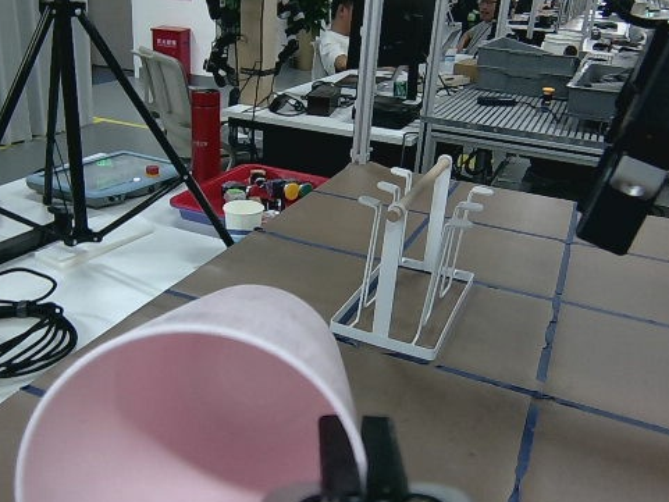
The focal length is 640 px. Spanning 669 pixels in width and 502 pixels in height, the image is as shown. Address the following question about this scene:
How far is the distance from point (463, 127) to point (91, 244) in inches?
46.38

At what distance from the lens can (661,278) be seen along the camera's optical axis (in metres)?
1.00

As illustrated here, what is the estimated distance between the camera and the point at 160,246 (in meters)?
1.16

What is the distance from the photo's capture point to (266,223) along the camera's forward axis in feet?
3.59

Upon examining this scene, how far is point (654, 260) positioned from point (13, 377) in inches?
37.95

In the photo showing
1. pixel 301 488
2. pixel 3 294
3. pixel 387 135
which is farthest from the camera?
pixel 387 135

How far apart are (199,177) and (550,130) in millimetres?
1045

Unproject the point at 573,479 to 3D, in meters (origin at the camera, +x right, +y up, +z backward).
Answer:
(0.215, -0.205, -0.595)

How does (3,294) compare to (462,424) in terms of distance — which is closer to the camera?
(462,424)

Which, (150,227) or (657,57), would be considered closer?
(657,57)

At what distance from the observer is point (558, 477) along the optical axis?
0.59m

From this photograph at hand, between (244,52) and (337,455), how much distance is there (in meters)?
2.16

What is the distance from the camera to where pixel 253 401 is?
217 mm

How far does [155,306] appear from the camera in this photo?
810 millimetres

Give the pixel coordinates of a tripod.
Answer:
(61, 96)

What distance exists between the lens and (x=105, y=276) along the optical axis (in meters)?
1.04

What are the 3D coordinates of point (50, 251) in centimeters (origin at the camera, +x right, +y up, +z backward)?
(-48.9, 0.0, -109.9)

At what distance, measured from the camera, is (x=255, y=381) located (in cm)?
21.7
